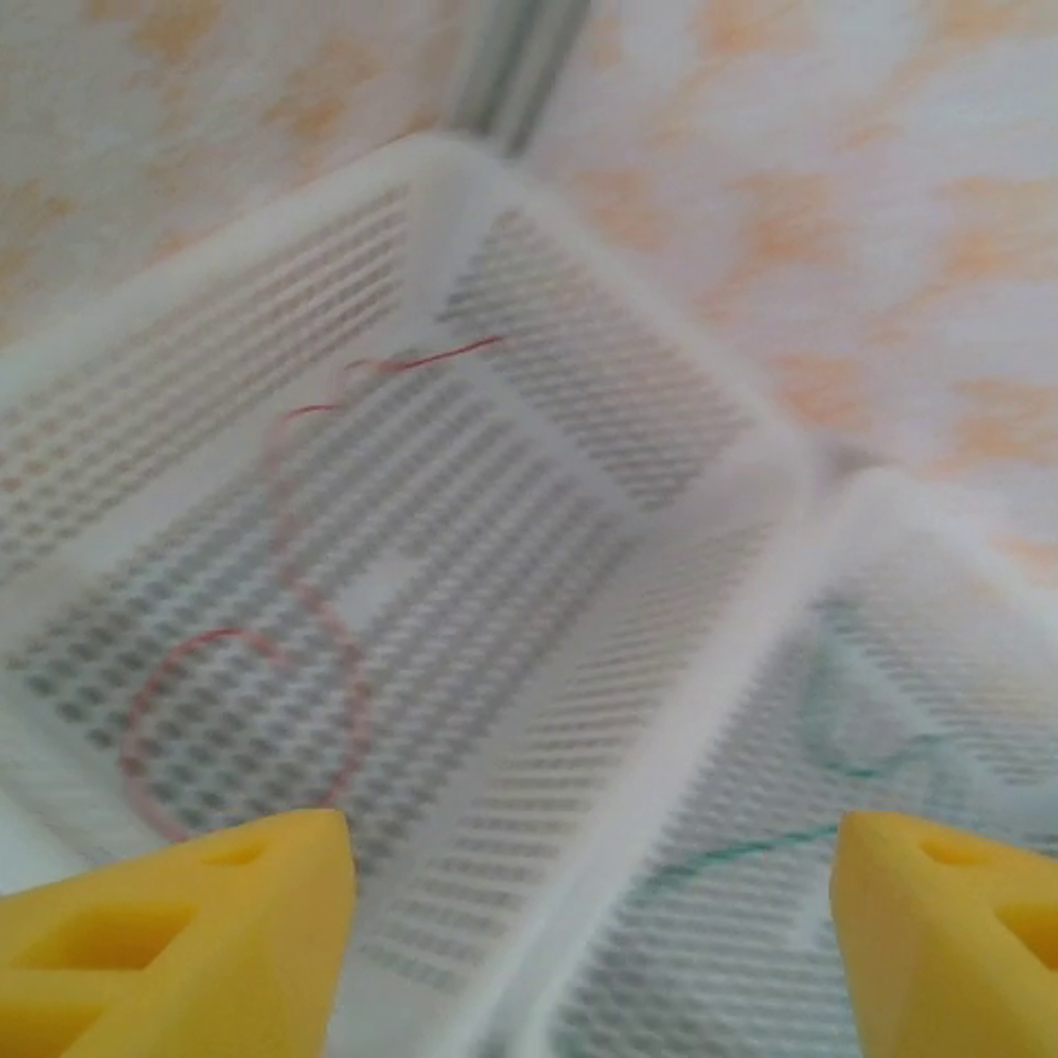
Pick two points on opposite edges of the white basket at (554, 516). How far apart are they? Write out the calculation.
Actual size ≈ 25.5 cm
Edge pixels: (20, 348), (611, 803)
Size in the image = sqrt((611 - 20)^2 + (803 - 348)^2) = 746 px
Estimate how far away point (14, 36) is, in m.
0.21
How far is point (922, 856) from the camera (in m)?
0.08
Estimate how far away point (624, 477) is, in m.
0.48
